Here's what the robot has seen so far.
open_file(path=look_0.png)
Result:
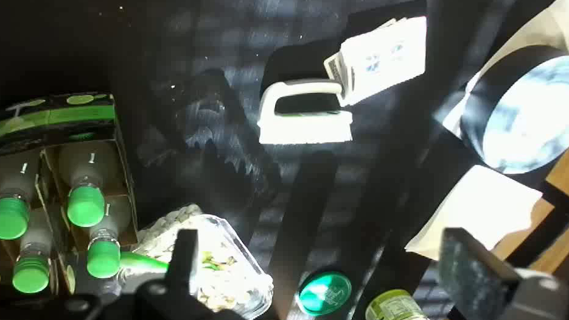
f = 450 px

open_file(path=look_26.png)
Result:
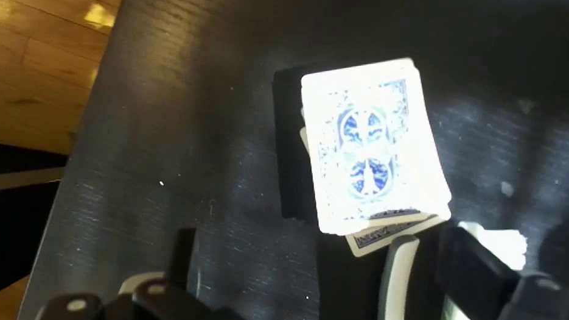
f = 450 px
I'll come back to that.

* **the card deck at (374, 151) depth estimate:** 0.271 m
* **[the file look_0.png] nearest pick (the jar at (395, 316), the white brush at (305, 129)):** the white brush
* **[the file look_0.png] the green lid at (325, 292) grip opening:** 0.085 m
